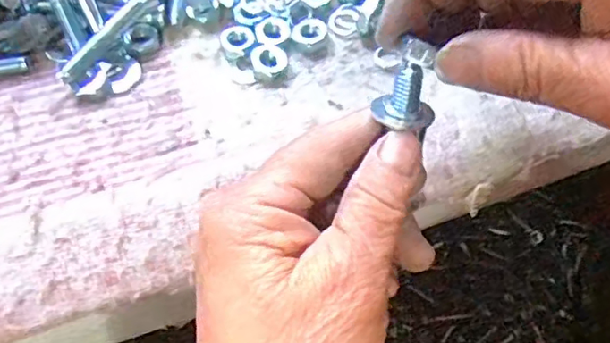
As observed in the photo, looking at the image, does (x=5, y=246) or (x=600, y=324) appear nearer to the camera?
(x=5, y=246)

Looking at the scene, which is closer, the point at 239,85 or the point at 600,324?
the point at 239,85

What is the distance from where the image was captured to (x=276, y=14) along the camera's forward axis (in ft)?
0.906

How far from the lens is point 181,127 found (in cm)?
25.3

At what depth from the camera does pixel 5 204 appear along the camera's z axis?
8.85 inches

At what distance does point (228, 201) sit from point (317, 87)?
110mm

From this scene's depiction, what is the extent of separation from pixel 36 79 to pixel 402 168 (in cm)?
17.9

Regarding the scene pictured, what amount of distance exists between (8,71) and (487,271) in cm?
57.0

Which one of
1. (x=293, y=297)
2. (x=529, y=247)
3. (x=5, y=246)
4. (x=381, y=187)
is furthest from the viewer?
(x=529, y=247)

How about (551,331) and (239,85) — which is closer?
(239,85)

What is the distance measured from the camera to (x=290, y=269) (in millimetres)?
158

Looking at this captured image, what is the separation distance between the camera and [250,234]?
0.530 ft

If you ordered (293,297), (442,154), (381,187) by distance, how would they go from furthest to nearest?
(442,154) > (381,187) > (293,297)

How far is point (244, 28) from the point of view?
27.2cm

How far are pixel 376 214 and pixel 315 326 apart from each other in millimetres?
38

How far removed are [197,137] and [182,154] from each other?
1.1 cm

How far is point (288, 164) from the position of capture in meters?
0.176

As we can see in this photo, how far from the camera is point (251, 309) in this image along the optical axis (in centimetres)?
15.2

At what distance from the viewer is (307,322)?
0.151 metres

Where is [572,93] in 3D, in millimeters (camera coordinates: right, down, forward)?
(72, -21, 155)

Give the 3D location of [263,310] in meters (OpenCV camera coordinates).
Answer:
(-0.011, 0.037, 0.152)

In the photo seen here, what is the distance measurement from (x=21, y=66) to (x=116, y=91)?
0.044 meters

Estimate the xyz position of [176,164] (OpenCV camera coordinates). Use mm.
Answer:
(-53, -3, 238)
